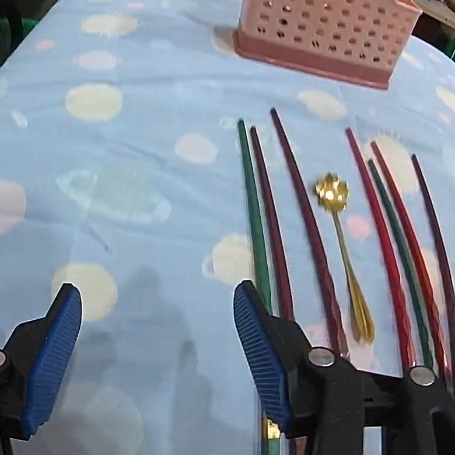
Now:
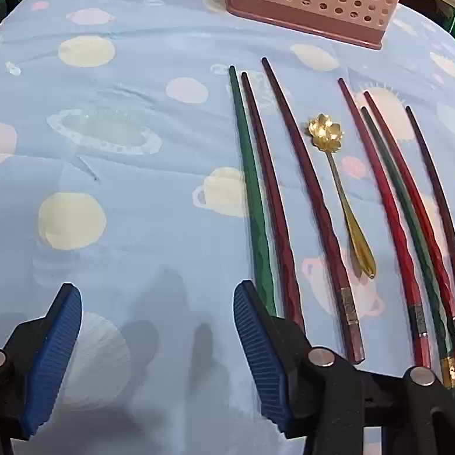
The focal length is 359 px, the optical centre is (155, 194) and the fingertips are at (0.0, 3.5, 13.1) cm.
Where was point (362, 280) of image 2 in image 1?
[360, 345]
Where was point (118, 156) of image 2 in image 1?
[128, 223]
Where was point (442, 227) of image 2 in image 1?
[441, 281]
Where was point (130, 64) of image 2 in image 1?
[139, 118]
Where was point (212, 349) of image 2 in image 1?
[217, 411]
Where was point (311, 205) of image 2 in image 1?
[315, 269]
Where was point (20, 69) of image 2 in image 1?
[27, 120]
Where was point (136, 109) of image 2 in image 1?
[145, 170]
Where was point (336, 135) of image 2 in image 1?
[342, 196]
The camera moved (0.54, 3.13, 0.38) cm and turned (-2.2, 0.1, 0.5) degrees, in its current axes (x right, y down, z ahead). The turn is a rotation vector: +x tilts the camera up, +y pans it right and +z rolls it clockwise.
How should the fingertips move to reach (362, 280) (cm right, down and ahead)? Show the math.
Same point in image 1: (360, 345)
Lens distortion: too large to triangulate
Depth ≈ 17.0 cm
Right of the camera ≈ 11.4 cm
Down from the camera ≈ 4.8 cm
Offset = (right, down, depth) - fingertips = (11.4, 4.8, 17.0) - (0.0, 3.5, 13.1) = (11.4, 1.3, 3.9) cm
Would the fingertips close on that exact spot? no
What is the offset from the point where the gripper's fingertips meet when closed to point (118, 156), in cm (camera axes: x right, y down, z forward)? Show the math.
Same point in image 1: (128, 223)
Lens distortion: small
With the camera's turn undone = (128, 223) rotated by (2.2, -0.1, -0.5) degrees = (128, 209)
Disparity in y = 209 - 156 = 53 px
Pixels from centre = 209 - 194 = 15 px
Depth = (focal length × move down - pixels from centre × move ahead) / disparity = (359 × 3.13 - 15 × 0.38) / 53 = (1123.67 - 5.7) / 53 = 1117.97 / 53 = 21.1 cm
Right of the camera = (x - centre x) × depth / focal length = (118 - 155) × 21.1 / 359 = -2.2 cm
Down from the camera = (y - centre y) × depth / focal length = (156 - 194) × 21.1 / 359 = -2.2 cm
Offset = (right, down, depth) - fingertips = (-2.2, -2.2, 21.1) - (0.0, 3.5, 13.1) = (-2.2, -5.7, 8.0) cm
Would the fingertips close on that exact spot? no
